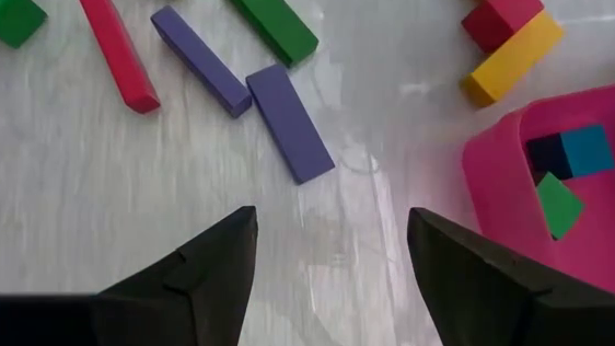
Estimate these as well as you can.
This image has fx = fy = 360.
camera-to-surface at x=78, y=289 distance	215 millimeters
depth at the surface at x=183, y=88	234 millimeters
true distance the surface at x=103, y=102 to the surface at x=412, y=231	212 millimeters
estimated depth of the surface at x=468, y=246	79 millimeters
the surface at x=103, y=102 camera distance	228 millimeters
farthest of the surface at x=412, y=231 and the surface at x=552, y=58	The surface at x=552, y=58
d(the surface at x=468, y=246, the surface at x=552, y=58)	254 millimeters
